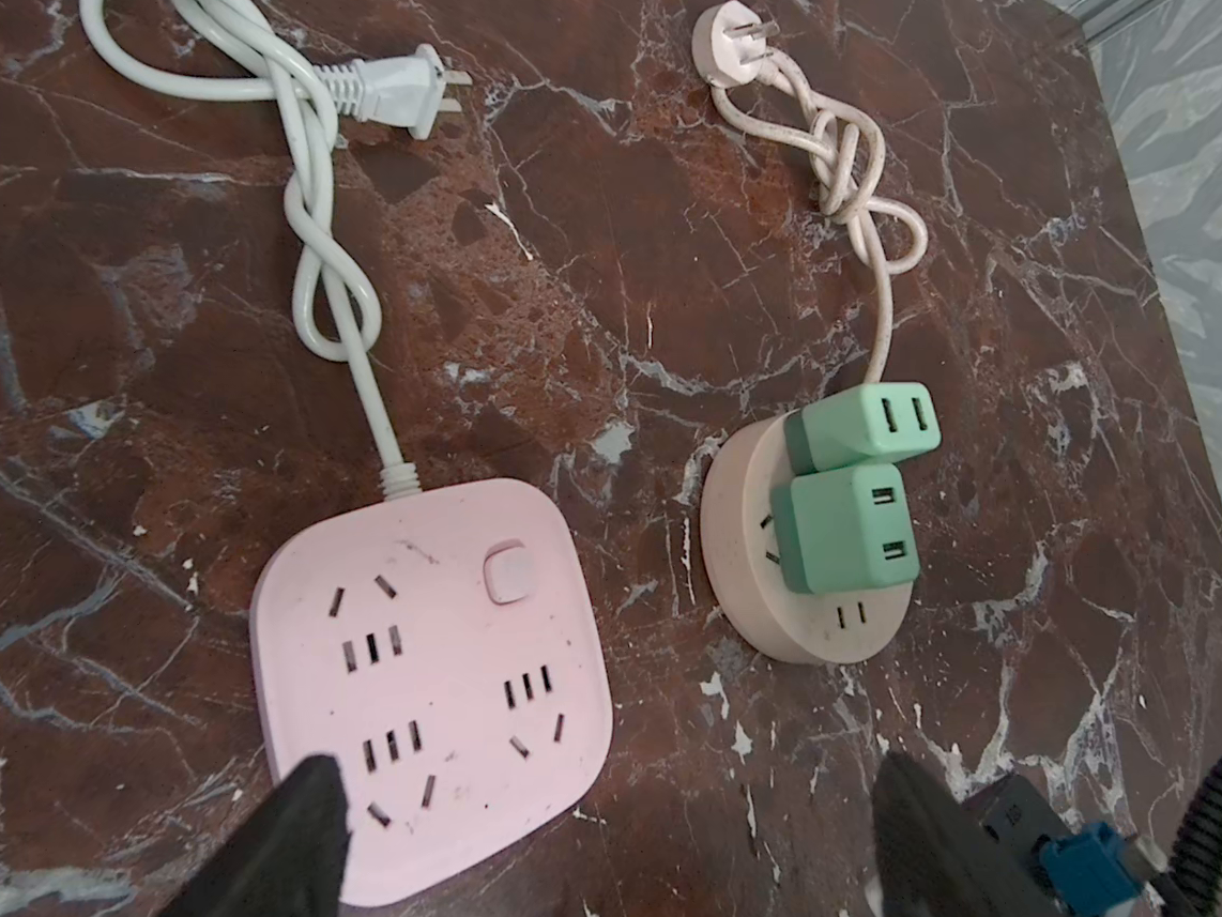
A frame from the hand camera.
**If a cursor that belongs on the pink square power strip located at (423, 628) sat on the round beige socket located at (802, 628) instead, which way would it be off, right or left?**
Right.

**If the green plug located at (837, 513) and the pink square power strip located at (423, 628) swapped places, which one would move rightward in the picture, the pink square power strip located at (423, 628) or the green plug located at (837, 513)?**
The pink square power strip.

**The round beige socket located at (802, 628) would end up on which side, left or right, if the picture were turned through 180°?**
Left.

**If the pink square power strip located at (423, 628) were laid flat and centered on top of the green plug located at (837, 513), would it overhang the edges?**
Yes.

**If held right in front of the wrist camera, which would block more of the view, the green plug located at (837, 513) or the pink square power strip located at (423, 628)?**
The pink square power strip.

